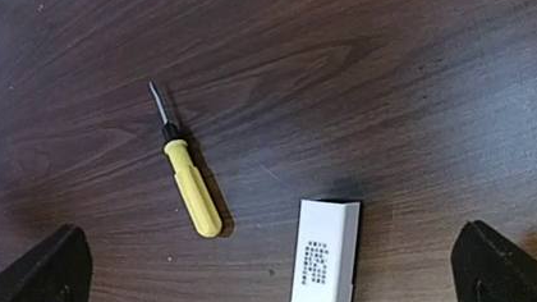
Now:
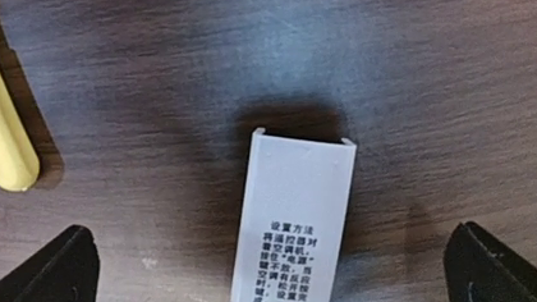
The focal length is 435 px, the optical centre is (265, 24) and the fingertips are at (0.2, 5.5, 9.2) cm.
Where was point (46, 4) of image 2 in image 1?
[224, 144]
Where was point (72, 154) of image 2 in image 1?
[238, 217]
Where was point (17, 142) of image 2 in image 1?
[209, 212]
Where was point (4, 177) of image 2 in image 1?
[202, 229]
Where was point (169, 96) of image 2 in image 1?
[282, 185]
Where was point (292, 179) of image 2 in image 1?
[316, 220]
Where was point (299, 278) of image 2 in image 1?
[321, 270]
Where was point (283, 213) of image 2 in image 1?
[313, 237]
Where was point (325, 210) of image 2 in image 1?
[333, 235]
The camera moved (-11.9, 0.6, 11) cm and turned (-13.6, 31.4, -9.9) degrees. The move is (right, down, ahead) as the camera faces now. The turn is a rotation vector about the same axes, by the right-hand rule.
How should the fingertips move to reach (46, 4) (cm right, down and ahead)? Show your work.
Same point in image 1: (224, 144)
Lens distortion: too large to triangulate
Estimated depth ~ 15.2 cm
Right of the camera ~ -8.4 cm
Down from the camera ~ -0.8 cm
Offset = (right, down, depth) - fingertips = (-8.4, -0.8, 15.2) - (0.2, 5.5, 9.2) = (-8.6, -6.3, 6.0) cm
Would closing now pinch that exact spot? no
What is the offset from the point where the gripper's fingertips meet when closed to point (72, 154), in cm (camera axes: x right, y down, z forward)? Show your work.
Same point in image 1: (238, 217)
Lens distortion: too large to triangulate
Estimated depth ~ 14.2 cm
Right of the camera ~ -7.0 cm
Down from the camera ~ 4.7 cm
Offset = (right, down, depth) - fingertips = (-7.0, 4.7, 14.2) - (0.2, 5.5, 9.2) = (-7.2, -0.8, 5.0) cm
Would closing now pinch that exact spot? no
